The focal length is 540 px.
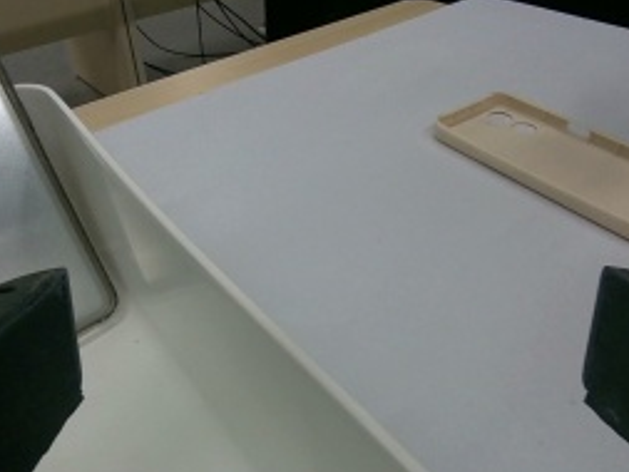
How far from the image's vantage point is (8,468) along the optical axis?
70 millimetres

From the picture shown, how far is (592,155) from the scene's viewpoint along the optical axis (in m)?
0.377

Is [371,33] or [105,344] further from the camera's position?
[371,33]

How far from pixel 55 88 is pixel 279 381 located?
215.6 centimetres

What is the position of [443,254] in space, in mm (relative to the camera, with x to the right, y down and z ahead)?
(70, 10, 297)

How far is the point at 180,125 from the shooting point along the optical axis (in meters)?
0.413

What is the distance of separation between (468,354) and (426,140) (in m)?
0.193

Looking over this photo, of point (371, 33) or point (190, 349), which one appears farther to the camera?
point (371, 33)

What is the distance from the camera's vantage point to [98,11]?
153.0 cm

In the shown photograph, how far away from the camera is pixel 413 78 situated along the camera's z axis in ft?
1.562

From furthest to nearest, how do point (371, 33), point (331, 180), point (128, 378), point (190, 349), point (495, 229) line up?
point (371, 33) > point (331, 180) > point (495, 229) > point (128, 378) > point (190, 349)

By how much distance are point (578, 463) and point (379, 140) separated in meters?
0.250

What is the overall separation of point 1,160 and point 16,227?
31 millimetres

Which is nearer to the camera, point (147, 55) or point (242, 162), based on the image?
point (242, 162)

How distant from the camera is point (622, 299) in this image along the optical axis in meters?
0.083

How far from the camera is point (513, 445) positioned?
0.685 feet

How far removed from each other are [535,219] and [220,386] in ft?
0.718

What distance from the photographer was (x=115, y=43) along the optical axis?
1641 millimetres

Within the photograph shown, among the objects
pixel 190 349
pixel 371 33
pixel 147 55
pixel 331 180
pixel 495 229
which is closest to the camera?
pixel 190 349

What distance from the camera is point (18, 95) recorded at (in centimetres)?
23.9

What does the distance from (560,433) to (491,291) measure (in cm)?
7.9

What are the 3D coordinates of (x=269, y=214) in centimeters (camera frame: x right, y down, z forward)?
(-2.7, -1.3, 32.5)

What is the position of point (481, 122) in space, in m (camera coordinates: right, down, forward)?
(0.124, -0.084, 0.410)
